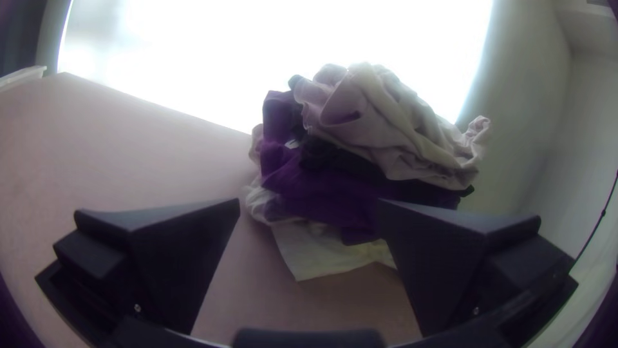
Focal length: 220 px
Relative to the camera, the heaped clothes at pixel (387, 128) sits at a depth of 0.229 m.
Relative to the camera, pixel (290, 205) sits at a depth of 0.221 m.
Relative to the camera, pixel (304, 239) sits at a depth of 0.249 m.
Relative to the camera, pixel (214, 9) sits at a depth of 0.541 m.
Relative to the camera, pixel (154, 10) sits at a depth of 0.517 m.
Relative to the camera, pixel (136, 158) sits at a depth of 0.280 m.
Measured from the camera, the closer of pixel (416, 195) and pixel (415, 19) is pixel (416, 195).
